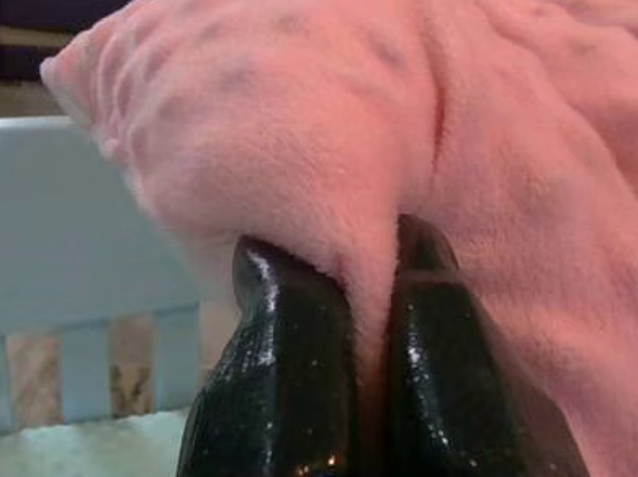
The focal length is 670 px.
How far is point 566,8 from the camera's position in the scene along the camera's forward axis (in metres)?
0.179

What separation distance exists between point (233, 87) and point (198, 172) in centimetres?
1.5

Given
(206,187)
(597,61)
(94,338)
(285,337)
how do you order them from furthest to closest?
1. (94,338)
2. (597,61)
3. (206,187)
4. (285,337)

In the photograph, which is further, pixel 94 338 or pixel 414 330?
pixel 94 338

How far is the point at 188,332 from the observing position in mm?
601

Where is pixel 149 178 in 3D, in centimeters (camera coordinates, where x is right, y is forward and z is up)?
(-2.8, 10.8, 1.0)

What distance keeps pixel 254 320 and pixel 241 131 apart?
2.8 centimetres

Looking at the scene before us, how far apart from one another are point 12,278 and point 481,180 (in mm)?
514

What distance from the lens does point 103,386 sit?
608 millimetres

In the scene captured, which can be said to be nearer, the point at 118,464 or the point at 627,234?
the point at 627,234

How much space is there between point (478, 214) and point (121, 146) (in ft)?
0.232

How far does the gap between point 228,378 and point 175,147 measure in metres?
0.045

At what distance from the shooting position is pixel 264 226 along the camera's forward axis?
0.272 feet

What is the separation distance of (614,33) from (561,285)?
0.273 feet

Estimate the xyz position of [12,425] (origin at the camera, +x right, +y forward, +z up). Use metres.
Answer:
(-0.275, 0.602, -0.168)

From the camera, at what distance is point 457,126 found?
10.9cm

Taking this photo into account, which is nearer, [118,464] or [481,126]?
[481,126]

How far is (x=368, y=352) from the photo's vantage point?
0.238 ft

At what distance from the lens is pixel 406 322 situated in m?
0.070

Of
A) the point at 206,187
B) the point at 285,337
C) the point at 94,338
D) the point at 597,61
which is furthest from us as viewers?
the point at 94,338

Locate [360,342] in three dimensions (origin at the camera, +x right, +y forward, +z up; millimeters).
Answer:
(5, 73, -11)

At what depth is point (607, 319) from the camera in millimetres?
98

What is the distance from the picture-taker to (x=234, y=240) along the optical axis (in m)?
0.090
